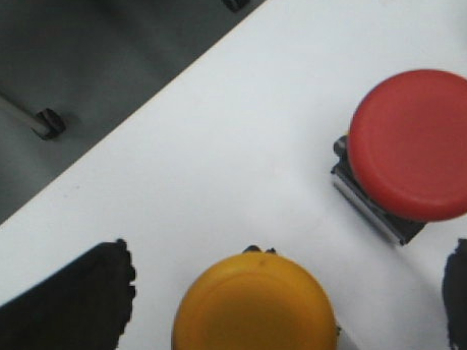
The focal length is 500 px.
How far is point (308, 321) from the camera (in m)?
0.116
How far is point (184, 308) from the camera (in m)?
0.120
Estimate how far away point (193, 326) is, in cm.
11.6
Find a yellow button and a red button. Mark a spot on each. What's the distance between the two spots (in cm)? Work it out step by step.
Yellow button: at (254, 338), depth ≈ 11.4 cm
Red button: at (426, 147), depth ≈ 12.8 cm
Difference across the image ≈ 6.2 cm
Depth difference = 12.8 - 11.4 = 1.4 cm
Total distance = sqrt(difference across the image^2 + depth difference^2) = sqrt(6.2^2 + 1.4^2) = 6.4 cm
